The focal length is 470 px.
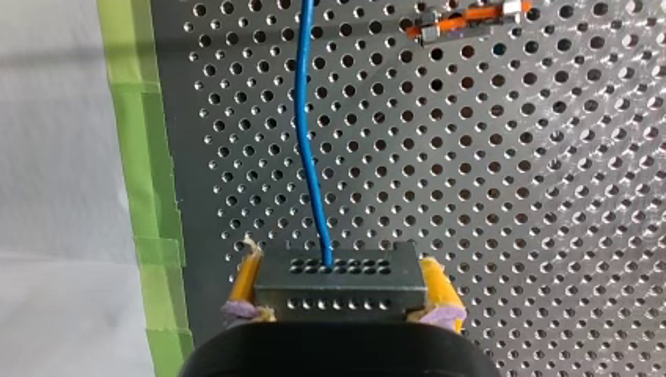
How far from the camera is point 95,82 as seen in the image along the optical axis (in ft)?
1.188

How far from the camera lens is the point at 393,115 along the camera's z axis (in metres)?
0.337

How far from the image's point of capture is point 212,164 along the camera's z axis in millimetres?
372

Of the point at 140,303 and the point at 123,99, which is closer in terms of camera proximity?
the point at 123,99

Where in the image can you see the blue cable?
(305, 143)

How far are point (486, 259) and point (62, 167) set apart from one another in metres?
0.353

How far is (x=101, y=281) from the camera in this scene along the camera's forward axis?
428mm

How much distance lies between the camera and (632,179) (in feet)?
1.084

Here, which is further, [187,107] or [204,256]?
[204,256]

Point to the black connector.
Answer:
(338, 291)

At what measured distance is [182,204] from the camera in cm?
38.6

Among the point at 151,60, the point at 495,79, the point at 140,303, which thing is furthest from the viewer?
the point at 140,303

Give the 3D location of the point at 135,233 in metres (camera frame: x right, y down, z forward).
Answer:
(-0.168, 0.027, 0.402)

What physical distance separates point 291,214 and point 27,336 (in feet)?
1.020

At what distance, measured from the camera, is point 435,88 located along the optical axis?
33.3cm

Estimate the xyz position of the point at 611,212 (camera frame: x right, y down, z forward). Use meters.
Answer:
(0.200, 0.008, 0.344)

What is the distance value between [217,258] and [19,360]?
0.263 metres

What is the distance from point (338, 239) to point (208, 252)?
0.368ft

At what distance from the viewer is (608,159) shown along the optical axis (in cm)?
32.8
